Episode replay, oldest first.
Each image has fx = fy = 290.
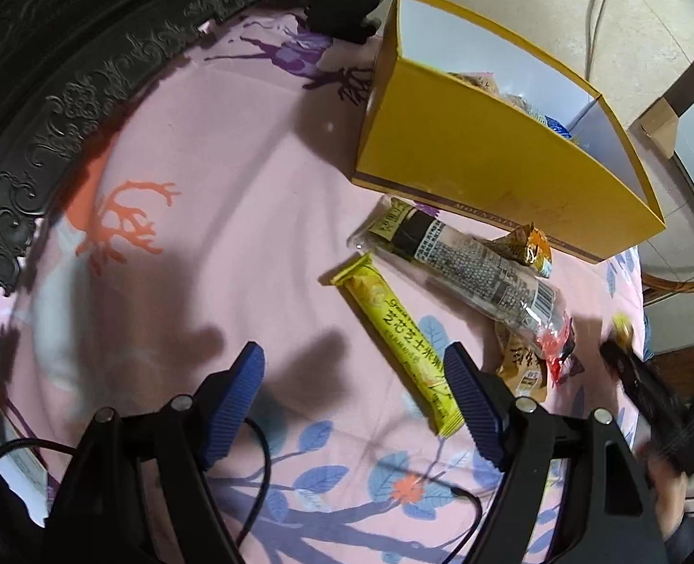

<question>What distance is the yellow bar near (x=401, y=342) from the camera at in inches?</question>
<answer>about 7.0 inches</answer>
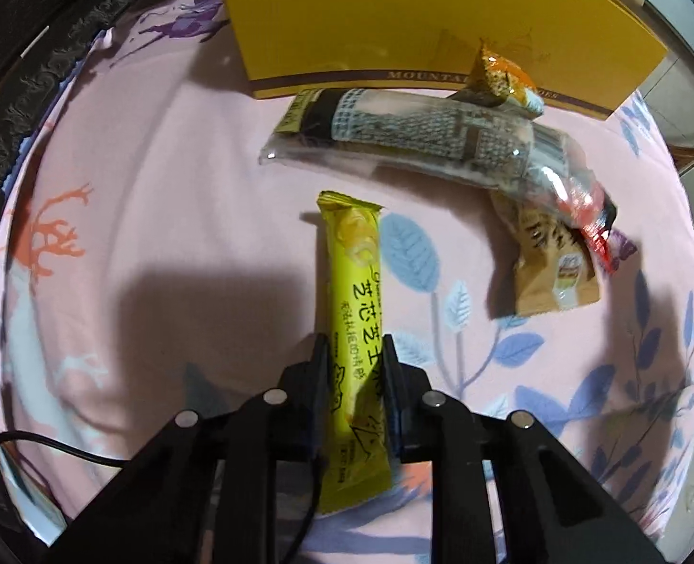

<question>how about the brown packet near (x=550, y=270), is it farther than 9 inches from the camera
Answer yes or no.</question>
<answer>no</answer>
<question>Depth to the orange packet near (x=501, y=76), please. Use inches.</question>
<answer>about 3.8 inches</answer>
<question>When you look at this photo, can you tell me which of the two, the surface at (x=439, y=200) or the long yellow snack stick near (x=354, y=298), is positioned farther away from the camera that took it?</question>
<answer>the surface at (x=439, y=200)</answer>
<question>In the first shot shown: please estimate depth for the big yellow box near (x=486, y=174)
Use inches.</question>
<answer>about 7.3 inches</answer>
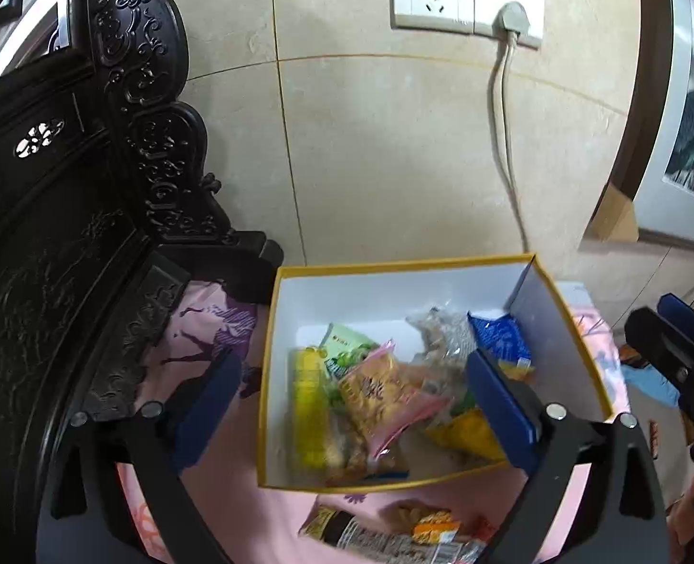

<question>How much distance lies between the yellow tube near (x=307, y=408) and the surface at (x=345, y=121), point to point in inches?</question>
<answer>about 12.9 inches</answer>
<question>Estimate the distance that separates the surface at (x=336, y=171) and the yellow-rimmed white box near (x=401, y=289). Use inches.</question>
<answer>about 6.7 inches</answer>
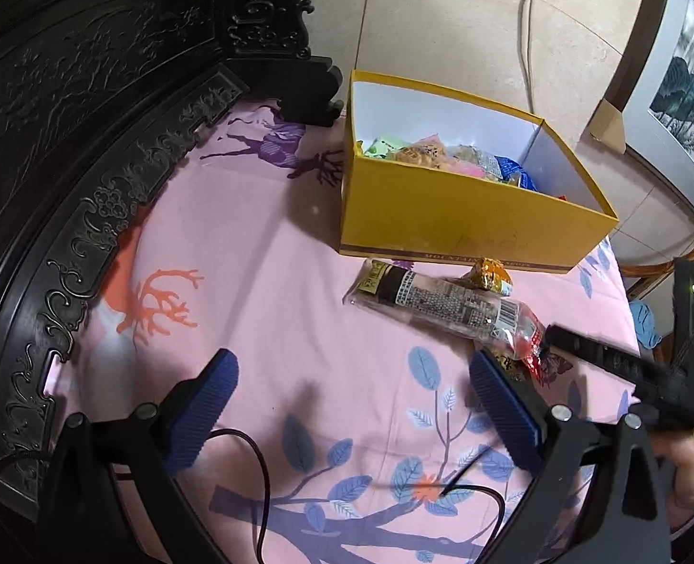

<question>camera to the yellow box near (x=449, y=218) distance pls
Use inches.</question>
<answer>about 9.7 inches</answer>
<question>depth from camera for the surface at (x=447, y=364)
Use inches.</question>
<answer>about 9.9 inches</answer>
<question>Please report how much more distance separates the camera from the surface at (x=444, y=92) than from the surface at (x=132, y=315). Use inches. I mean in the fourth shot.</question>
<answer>about 4.4 inches</answer>
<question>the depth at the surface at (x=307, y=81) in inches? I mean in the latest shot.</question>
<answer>about 14.4 inches</answer>
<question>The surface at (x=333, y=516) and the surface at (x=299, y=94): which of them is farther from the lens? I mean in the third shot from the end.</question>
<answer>the surface at (x=299, y=94)</answer>
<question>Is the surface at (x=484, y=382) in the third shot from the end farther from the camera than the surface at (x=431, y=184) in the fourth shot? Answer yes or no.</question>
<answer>no</answer>
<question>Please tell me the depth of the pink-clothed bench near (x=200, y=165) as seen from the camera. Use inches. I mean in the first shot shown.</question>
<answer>about 8.2 inches</answer>
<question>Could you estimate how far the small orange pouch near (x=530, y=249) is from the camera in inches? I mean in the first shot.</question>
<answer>about 6.9 inches</answer>
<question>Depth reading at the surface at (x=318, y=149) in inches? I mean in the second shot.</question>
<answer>about 5.3 inches</answer>
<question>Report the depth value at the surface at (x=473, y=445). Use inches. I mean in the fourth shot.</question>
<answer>about 8.3 inches</answer>
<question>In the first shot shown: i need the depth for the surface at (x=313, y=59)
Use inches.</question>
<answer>about 10.9 inches</answer>
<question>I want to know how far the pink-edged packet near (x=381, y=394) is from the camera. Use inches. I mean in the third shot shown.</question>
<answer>about 10.3 inches</answer>
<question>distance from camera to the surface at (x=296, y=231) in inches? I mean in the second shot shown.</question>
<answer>about 5.6 inches</answer>
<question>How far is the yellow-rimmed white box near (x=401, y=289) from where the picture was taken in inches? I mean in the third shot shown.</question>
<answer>about 13.8 inches</answer>
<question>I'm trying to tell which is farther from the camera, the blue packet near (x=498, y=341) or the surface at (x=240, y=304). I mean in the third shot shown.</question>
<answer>the surface at (x=240, y=304)</answer>
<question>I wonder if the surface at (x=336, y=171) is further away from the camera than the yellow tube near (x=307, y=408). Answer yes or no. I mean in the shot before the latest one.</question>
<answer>yes</answer>
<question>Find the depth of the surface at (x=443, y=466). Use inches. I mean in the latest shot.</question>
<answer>about 7.9 inches</answer>
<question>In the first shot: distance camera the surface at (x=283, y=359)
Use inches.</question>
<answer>about 7.1 inches</answer>
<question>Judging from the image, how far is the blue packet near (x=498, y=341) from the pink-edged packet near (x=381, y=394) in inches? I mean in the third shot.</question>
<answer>about 6.6 inches</answer>
